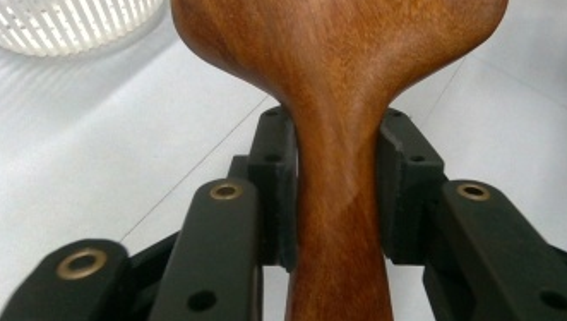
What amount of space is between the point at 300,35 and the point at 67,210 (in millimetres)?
164

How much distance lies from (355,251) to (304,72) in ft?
0.144

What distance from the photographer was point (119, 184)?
0.667ft

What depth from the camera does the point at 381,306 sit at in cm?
8.2

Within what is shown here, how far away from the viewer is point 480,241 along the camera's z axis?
0.061 metres

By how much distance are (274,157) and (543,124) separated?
0.251 metres

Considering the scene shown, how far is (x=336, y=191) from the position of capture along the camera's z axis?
89 millimetres

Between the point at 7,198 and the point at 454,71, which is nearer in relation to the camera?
the point at 7,198

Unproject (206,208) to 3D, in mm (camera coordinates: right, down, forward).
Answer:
(-15, 9, 73)

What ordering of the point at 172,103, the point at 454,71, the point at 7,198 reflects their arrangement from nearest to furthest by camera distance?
the point at 7,198 → the point at 172,103 → the point at 454,71

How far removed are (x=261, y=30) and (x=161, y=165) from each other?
0.465 ft

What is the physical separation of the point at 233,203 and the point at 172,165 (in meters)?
0.147

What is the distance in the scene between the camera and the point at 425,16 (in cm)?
8.9

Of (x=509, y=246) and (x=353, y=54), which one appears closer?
(x=509, y=246)

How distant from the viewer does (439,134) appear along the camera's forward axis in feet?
0.780

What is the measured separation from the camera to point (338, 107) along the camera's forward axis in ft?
0.300

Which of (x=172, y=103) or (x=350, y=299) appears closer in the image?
(x=350, y=299)

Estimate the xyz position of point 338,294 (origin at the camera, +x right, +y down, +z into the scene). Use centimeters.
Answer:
(1.2, 3.0, 8.1)

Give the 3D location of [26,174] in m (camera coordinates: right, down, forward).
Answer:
(-0.134, 0.007, 0.202)

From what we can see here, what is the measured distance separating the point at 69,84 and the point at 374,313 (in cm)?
22.8

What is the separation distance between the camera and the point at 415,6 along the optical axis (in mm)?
88

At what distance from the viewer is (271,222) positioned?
0.267ft

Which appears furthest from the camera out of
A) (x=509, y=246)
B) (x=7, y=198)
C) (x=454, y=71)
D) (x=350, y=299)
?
(x=454, y=71)
